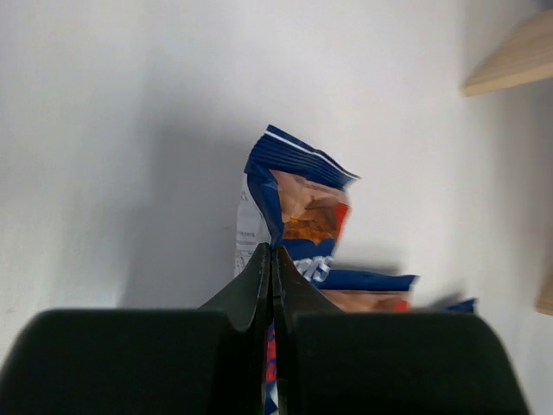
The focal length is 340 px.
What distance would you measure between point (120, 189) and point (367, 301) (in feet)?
0.68

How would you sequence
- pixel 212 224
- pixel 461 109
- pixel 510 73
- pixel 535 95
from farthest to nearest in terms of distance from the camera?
pixel 535 95
pixel 461 109
pixel 510 73
pixel 212 224

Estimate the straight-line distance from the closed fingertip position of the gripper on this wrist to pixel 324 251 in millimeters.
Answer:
48

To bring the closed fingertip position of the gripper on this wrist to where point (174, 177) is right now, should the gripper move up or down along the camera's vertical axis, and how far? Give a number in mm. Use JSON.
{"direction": "up", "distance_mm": 40}

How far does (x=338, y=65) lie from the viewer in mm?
289

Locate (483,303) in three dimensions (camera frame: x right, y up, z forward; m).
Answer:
(0.271, -0.122, 0.440)

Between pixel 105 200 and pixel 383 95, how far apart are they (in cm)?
26.0

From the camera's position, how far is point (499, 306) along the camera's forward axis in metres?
0.47

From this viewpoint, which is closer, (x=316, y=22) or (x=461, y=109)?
(x=316, y=22)

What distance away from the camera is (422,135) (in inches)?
14.09

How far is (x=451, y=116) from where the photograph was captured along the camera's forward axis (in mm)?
387

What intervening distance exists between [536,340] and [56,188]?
2.247 feet

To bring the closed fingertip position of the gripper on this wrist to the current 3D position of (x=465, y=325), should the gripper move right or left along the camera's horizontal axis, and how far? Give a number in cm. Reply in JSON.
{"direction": "right", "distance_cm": 2.0}

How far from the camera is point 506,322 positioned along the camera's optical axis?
48.0 centimetres

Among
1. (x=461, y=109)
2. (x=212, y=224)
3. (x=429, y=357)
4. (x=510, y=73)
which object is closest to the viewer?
(x=429, y=357)

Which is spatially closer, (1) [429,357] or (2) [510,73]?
(1) [429,357]

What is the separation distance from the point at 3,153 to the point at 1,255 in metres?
0.05

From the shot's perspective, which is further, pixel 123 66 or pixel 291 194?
pixel 123 66

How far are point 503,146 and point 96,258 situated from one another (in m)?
0.51

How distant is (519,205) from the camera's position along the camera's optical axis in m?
0.49

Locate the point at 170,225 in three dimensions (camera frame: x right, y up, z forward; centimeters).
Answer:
(-6.9, -0.9, 21.6)

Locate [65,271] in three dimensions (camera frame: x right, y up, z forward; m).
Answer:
(-0.117, -0.034, 0.184)

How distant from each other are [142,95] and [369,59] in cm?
21.0

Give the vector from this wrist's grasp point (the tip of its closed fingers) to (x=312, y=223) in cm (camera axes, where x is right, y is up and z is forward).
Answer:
(2.0, 1.3, 2.3)

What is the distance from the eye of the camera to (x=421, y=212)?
0.36m

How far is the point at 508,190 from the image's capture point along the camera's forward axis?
1.543ft

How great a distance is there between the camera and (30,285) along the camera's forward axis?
17.6cm
